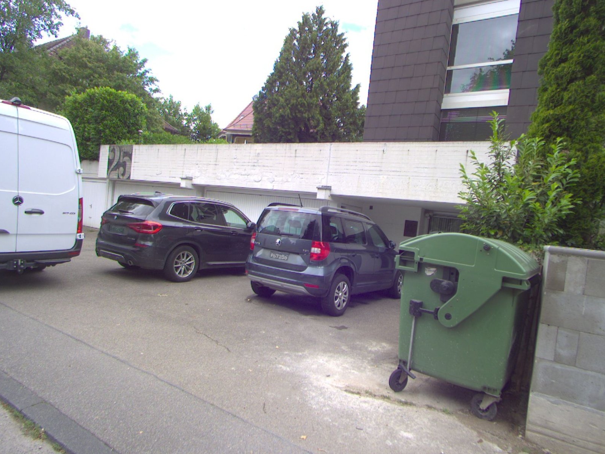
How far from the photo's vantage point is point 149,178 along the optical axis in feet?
46.1

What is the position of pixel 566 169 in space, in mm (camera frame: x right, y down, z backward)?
(2876, -602, -4007)

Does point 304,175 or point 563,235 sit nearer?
point 563,235

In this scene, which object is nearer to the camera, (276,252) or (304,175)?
(276,252)

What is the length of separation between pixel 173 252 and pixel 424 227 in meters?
7.39

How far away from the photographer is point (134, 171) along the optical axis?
1454cm

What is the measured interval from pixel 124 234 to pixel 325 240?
12.4 feet

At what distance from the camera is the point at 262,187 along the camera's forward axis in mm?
11159

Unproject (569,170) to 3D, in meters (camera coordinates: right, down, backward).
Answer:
(2.88, -0.58, -3.96)

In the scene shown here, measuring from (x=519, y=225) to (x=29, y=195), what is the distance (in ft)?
21.5

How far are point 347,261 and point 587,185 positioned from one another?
322 cm

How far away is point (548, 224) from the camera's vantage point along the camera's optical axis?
3961 mm

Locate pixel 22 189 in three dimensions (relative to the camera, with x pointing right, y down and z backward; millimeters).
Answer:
(-3994, -506, -5457)

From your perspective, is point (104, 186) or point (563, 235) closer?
point (563, 235)

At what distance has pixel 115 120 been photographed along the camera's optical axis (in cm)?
1580

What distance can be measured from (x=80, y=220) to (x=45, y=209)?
606mm

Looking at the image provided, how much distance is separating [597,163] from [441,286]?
2.65 metres

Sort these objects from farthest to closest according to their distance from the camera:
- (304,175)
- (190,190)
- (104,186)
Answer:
(104,186), (190,190), (304,175)

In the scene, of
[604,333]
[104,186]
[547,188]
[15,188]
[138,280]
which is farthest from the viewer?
[104,186]

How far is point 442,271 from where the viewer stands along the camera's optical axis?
3104 millimetres

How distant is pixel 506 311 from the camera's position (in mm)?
2828

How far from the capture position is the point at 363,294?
23.5 feet

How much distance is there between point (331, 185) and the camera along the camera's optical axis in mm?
9907
